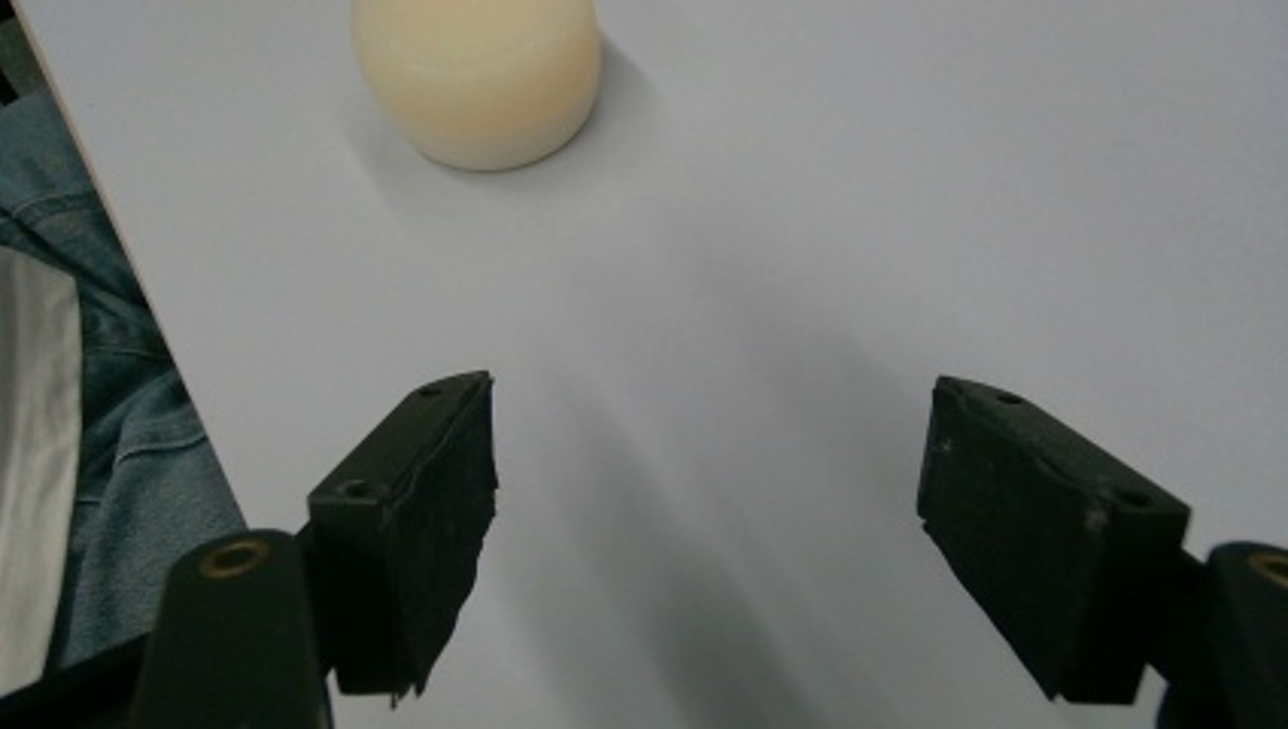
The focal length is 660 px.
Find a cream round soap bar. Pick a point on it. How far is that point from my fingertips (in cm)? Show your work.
Where the fingertips would meet: pixel (695, 402), depth ≈ 11.2 cm
Cream round soap bar: pixel (481, 68), depth ≈ 16.3 cm
Ahead = object depth − fingertip depth = 16.3 − 11.2 = 5.1 cm
Right of the fingertips ≈ -4.9 cm
Down from the fingertips ≈ -8.0 cm
Straight-line distance = √(ahead² + right² + down²) = √(5.1² + (-4.9)² + (-8.0)²) = 10.7 cm
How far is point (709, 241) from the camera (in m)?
0.174
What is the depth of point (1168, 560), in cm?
6.4
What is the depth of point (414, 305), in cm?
17.1
